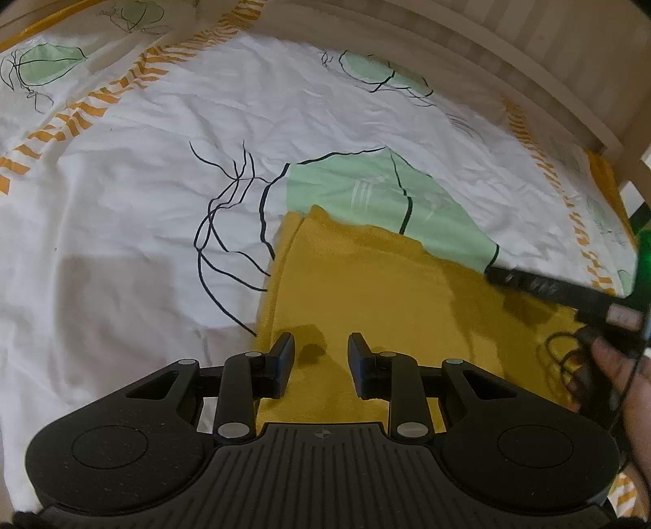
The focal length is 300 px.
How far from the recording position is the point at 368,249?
0.26m

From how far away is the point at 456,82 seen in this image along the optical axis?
26.83 inches

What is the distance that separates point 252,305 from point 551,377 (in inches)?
11.25

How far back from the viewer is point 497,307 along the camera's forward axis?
0.26 meters

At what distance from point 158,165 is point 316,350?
0.23 meters

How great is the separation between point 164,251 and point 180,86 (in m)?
0.31

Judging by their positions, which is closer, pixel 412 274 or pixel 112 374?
pixel 112 374

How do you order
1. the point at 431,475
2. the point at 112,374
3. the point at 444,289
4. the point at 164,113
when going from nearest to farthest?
1. the point at 431,475
2. the point at 112,374
3. the point at 444,289
4. the point at 164,113

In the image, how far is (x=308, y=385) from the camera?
6.83 inches

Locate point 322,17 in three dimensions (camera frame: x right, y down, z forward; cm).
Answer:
(0.2, -75.4, 66.3)

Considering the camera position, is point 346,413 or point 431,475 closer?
point 431,475

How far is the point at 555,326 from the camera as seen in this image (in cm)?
25.8

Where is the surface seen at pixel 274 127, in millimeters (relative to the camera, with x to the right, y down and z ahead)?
(-59, -178, 342)

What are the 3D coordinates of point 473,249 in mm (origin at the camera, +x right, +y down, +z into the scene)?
(156, -22, 283)

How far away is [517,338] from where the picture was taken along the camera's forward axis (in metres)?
0.24

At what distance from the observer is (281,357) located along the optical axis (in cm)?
11.3

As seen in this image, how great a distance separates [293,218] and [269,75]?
337 millimetres

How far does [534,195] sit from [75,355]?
2.089ft

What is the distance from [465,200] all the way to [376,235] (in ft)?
0.56

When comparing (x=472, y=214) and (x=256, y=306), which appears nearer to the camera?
(x=256, y=306)

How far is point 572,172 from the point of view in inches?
24.68

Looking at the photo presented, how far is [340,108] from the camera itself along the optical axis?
41.4 centimetres

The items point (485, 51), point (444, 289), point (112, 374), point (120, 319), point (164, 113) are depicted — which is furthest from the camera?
point (485, 51)
